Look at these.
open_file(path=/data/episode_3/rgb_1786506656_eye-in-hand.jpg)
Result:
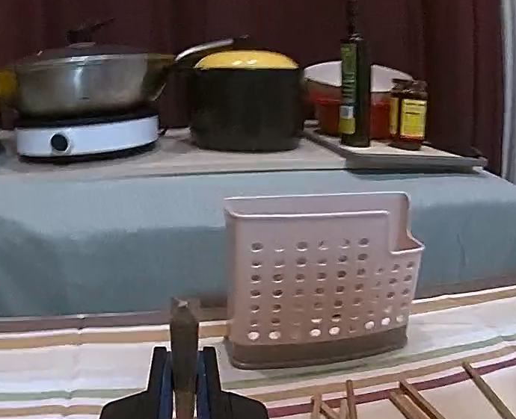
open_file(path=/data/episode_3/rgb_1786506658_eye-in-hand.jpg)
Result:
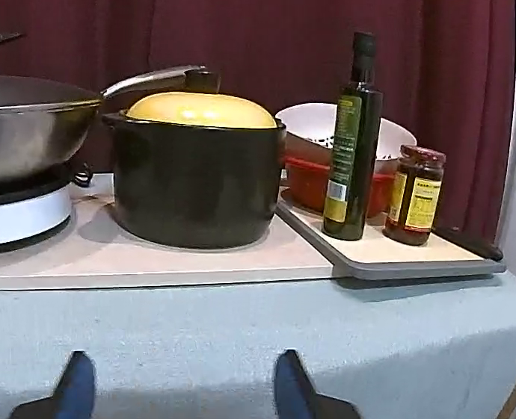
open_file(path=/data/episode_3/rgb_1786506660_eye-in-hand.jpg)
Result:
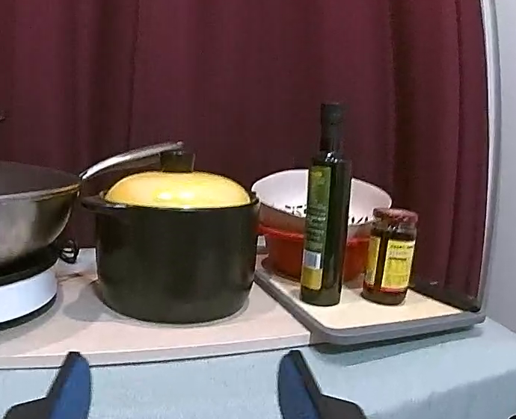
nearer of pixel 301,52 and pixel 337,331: pixel 337,331
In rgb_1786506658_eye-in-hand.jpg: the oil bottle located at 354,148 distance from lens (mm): 561
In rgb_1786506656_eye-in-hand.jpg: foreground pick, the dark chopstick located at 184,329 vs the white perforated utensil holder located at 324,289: dark chopstick
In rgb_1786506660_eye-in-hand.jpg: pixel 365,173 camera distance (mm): 1005
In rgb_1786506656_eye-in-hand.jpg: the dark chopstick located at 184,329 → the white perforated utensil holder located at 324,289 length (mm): 298
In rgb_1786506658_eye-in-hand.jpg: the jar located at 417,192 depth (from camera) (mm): 586
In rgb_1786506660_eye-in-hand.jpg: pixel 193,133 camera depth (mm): 872
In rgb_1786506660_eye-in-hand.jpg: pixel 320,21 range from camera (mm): 914
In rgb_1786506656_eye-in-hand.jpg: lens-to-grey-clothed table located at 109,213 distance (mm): 594
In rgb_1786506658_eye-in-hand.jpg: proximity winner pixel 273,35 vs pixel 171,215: pixel 171,215
